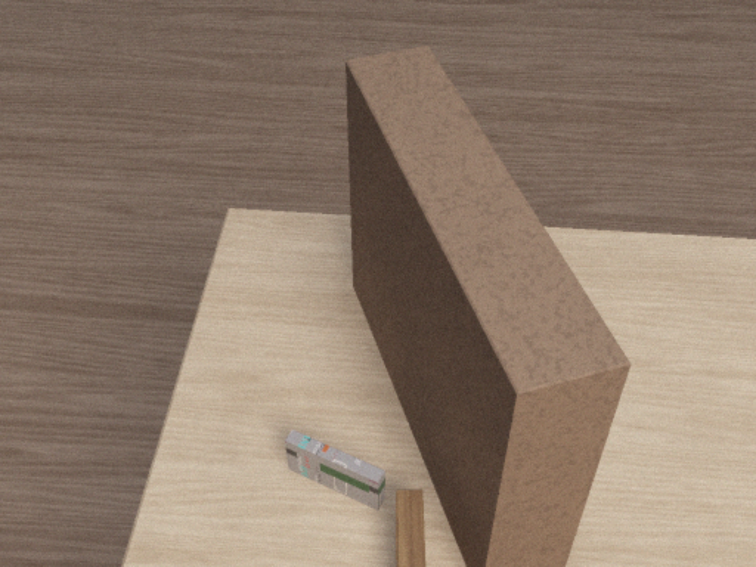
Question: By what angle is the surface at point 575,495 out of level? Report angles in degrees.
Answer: 90°.

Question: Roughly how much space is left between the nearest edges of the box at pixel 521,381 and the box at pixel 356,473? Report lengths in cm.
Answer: 3 centimeters.

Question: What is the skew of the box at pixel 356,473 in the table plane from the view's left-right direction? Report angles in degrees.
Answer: 27°.

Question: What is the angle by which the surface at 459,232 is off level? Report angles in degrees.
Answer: 0°.

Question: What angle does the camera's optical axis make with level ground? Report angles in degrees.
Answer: 47°.

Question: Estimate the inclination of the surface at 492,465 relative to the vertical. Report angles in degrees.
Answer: 0°.

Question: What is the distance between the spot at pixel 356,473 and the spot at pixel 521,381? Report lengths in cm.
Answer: 16 centimeters.

